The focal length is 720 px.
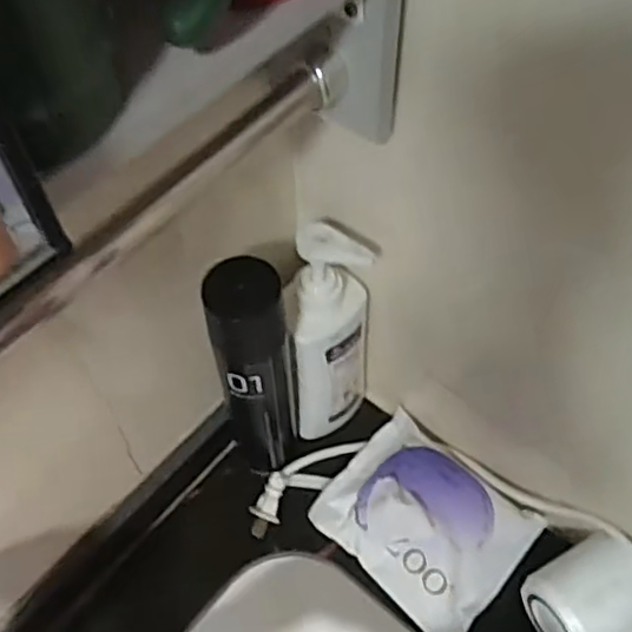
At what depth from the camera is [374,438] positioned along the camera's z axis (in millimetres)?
619

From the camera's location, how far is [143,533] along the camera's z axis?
0.597m

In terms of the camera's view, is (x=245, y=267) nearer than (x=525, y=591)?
Yes

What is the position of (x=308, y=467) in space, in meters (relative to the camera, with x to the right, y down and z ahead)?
(-0.007, 0.128, 0.616)

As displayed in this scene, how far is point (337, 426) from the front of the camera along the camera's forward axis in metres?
0.639

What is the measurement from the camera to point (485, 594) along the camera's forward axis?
55.4 cm

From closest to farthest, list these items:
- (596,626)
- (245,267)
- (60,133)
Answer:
(60,133)
(245,267)
(596,626)

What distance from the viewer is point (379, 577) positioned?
561mm

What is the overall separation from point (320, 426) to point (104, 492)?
0.185m

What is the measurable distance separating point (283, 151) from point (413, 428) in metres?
0.266

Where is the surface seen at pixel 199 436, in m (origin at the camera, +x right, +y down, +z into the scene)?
(-0.096, 0.099, 0.596)

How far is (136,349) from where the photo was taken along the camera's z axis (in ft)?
1.828

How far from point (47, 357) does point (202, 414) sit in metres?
0.129

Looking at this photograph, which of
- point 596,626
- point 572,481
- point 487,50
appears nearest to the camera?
point 487,50

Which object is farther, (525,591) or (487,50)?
(525,591)

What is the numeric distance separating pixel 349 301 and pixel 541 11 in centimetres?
25.9

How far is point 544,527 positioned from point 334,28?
16.71 inches

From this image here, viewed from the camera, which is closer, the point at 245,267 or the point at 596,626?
the point at 245,267

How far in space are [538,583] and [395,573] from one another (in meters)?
0.103

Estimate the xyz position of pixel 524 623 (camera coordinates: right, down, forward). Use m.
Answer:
(0.156, 0.231, 0.555)

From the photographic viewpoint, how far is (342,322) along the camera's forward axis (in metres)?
0.523

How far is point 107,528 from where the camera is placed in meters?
0.562

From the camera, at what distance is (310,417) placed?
62.0 centimetres
